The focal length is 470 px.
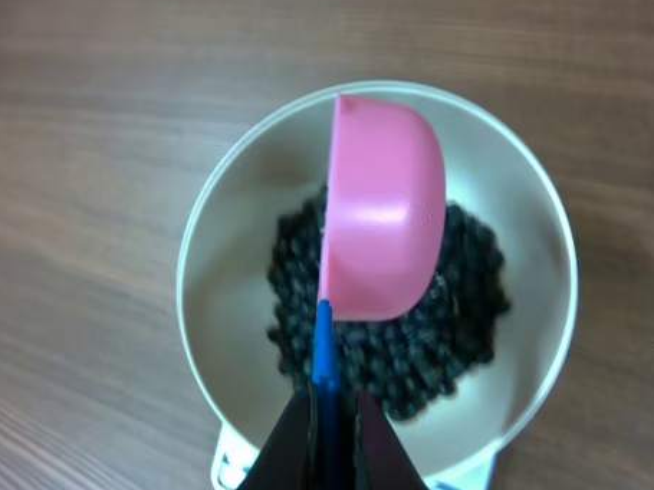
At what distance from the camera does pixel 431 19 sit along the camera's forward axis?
316mm

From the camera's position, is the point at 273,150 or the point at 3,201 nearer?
the point at 273,150

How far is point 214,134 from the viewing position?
1.176ft

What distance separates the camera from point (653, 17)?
0.878 feet

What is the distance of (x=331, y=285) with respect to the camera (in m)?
0.129

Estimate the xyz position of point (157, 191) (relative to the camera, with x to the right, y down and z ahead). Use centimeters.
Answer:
(-13.2, -4.2, 36.6)

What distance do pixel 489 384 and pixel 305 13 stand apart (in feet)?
0.962

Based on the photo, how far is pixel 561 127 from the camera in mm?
273

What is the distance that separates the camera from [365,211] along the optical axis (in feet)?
0.412

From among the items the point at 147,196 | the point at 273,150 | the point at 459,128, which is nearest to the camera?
the point at 459,128

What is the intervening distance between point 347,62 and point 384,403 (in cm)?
23.3

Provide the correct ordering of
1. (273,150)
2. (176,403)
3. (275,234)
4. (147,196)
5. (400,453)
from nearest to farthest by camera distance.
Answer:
(400,453)
(273,150)
(275,234)
(176,403)
(147,196)

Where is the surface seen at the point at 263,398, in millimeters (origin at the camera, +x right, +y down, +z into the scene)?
(-30, 73, 222)

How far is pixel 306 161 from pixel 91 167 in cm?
24.1

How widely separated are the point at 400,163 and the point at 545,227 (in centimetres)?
8.6

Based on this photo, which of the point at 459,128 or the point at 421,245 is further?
the point at 459,128

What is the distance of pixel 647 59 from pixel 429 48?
0.424ft

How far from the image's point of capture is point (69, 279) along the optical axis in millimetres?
378

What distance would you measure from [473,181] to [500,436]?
11.5 centimetres

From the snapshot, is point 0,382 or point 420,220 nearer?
point 420,220

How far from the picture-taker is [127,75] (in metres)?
0.402

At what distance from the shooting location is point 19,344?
384mm

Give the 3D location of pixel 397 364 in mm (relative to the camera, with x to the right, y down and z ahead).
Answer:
(34, 58, 225)
